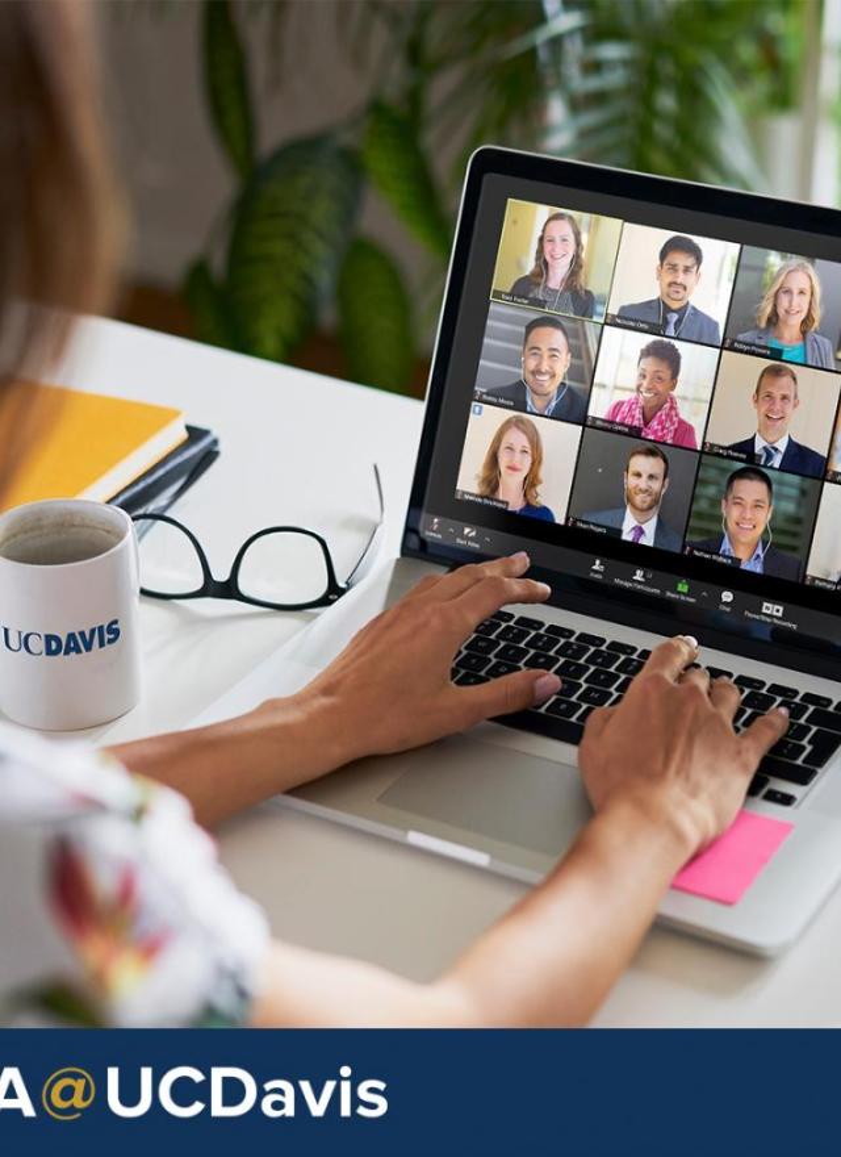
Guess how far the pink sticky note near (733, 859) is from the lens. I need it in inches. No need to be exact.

around 47 in

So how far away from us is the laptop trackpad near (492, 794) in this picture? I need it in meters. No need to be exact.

around 1.25 m

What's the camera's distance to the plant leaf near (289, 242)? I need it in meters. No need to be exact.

around 2.49 m

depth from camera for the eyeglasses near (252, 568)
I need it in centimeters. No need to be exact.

around 150 cm

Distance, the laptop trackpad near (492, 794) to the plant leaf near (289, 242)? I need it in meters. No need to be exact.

around 1.34 m

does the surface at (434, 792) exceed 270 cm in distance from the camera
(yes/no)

no

